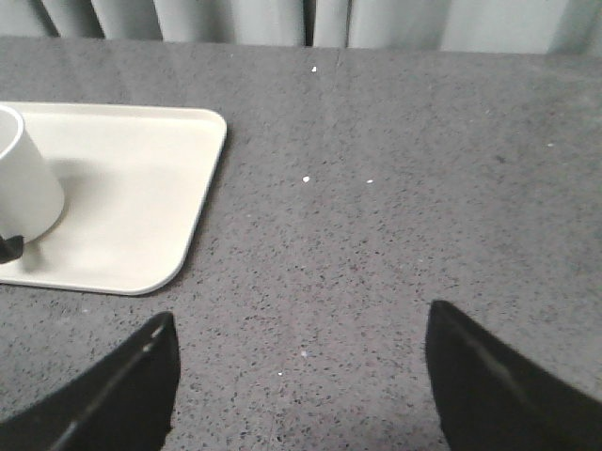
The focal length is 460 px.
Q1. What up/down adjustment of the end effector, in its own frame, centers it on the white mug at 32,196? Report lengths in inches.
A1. 1.6in down

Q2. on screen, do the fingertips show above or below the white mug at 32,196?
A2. below

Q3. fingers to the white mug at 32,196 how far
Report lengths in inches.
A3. around 12.6in

